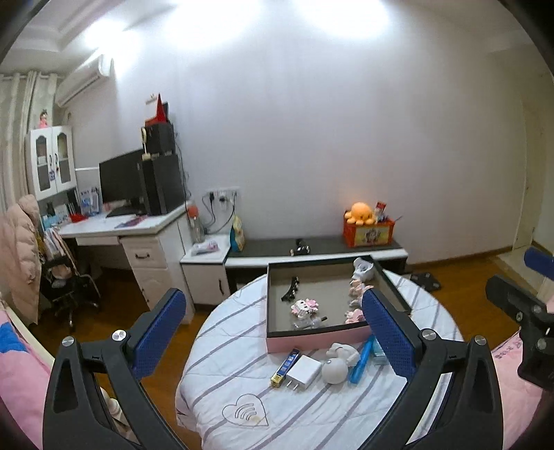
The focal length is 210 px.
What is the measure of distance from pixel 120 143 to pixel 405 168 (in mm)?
2301

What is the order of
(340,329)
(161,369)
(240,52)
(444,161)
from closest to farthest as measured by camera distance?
(340,329) < (161,369) < (240,52) < (444,161)

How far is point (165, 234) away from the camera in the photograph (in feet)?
3.674

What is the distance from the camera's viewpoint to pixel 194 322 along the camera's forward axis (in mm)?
1312

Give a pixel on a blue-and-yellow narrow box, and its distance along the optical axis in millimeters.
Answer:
(285,363), 300 millimeters

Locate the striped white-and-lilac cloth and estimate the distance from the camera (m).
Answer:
(242, 388), 0.270 m

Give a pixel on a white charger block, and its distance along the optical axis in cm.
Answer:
[303, 372], 27.8 cm

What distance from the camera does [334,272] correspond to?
54.4 centimetres

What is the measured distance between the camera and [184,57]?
111.9 cm

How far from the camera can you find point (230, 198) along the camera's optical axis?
58.57 inches

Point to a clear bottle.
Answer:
[306,322]

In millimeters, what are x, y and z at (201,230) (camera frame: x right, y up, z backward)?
(-511, -17, -1491)

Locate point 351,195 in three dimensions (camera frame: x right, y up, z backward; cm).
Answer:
(56.7, 23.2, -143.7)

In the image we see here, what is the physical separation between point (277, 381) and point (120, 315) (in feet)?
5.487

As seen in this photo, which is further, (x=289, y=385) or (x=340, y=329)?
(x=340, y=329)

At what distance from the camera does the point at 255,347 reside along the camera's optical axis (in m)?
0.357

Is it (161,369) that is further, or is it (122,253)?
(122,253)

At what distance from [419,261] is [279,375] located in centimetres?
186.9

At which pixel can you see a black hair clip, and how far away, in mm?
(290,292), 485 mm

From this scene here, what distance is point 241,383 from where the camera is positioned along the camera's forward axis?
0.280 m

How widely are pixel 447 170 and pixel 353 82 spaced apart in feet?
3.472

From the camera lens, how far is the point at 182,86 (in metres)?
1.208
